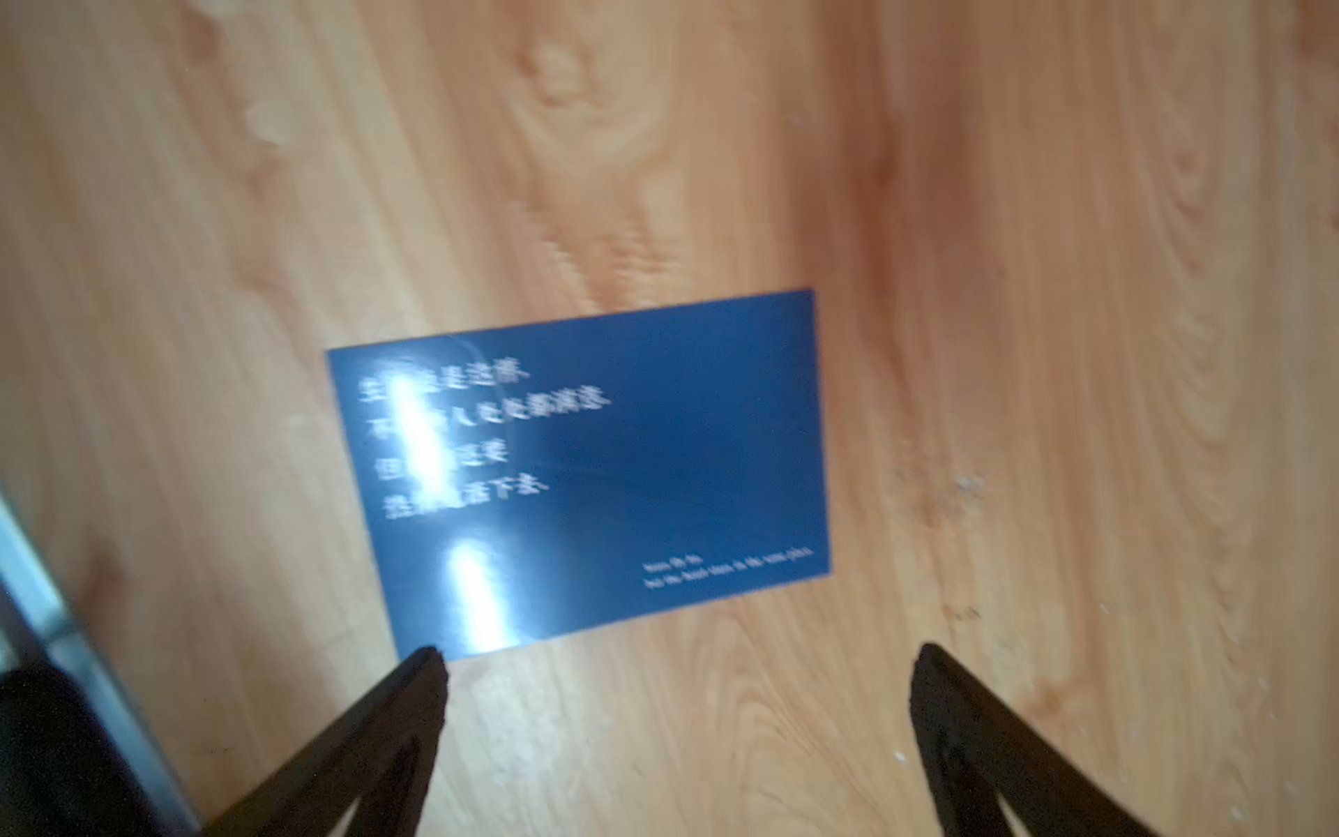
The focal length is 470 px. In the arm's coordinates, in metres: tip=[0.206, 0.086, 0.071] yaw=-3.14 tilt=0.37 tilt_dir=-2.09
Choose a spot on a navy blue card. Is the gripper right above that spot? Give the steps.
Navy blue card: pixel (601, 462)
Spot straight below the gripper: (643, 546)
Error right in the picture ≈ -0.012 m
Error up in the picture ≈ 0.026 m
Picture right, in the arm's axes = (cos(yaw), sin(yaw)) = (cos(-3.14), sin(-3.14)) = (-1.000, -0.002)
Picture up, in the arm's axes = (-sin(yaw), cos(yaw)) = (0.002, -1.000)
Move = error right * picture right + error up * picture up = -0.012 * (-1.000, -0.002) + 0.026 * (0.002, -1.000) = (0.012, -0.026) m
New position = tip + move = (0.206, 0.086) + (0.012, -0.026) = (0.218, 0.060) m
Distance to move = sqrt(0.012^2 + (-0.026)^2) = 0.029 m
Lined up (within 0.02 m)? 0.029 >= 0.02, so no
